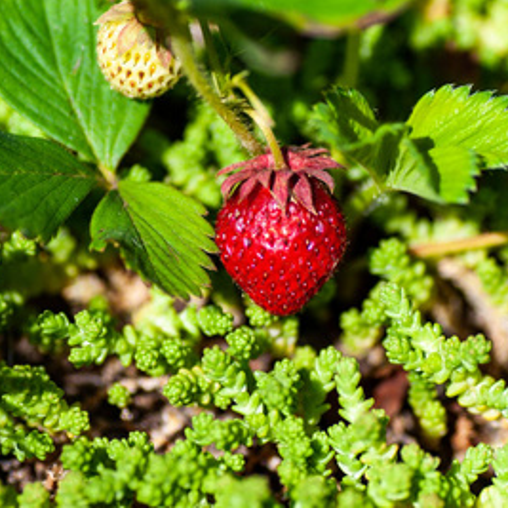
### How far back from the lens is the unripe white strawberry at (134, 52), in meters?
0.180 meters

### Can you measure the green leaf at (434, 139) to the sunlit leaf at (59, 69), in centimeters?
6.2 centimeters

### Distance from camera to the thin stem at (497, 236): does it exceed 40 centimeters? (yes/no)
No

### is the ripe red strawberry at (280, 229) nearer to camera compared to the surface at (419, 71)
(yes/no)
Yes

